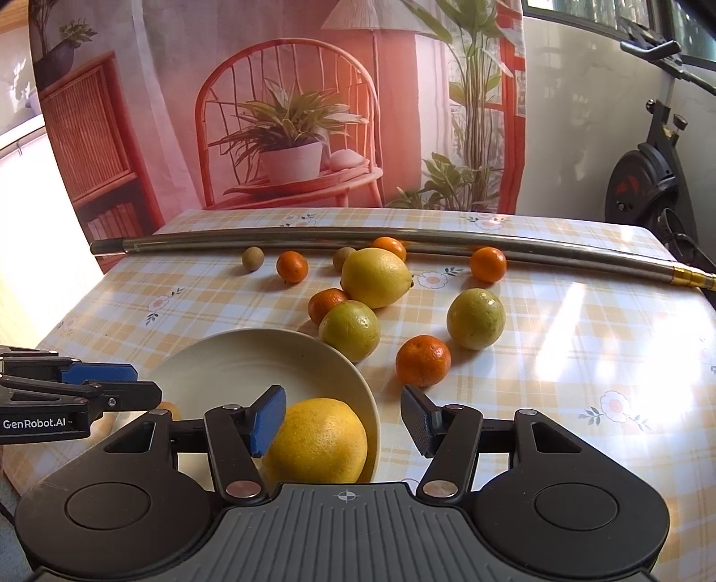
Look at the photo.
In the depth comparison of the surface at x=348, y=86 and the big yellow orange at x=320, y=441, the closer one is the big yellow orange at x=320, y=441.
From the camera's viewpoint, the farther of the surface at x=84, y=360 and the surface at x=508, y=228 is the surface at x=508, y=228.
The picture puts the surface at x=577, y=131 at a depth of 38.2 inches.
